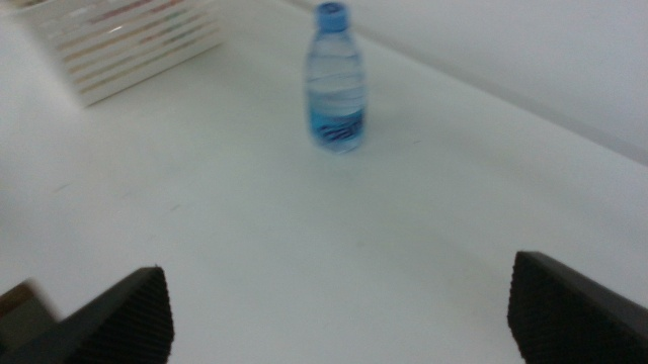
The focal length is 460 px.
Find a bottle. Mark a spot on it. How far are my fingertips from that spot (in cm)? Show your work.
Where the fingertips would meet: pixel (345, 307), depth ≈ 11.9 cm
Bottle: pixel (336, 85), depth ≈ 46.4 cm
Ahead = object depth − fingertip depth = 46.4 − 11.9 = 34.5 cm
Right of the fingertips ≈ 1.2 cm
Down from the fingertips ≈ -13.3 cm
Distance = √(ahead² + right² + down²) = √(34.5² + 1.2² + (-13.3)²) = 37.0 cm
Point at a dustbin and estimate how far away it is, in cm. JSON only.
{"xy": [133, 41], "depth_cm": 57.4}
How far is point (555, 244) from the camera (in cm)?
43.4
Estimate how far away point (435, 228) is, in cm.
45.1
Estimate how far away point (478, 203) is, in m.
0.470
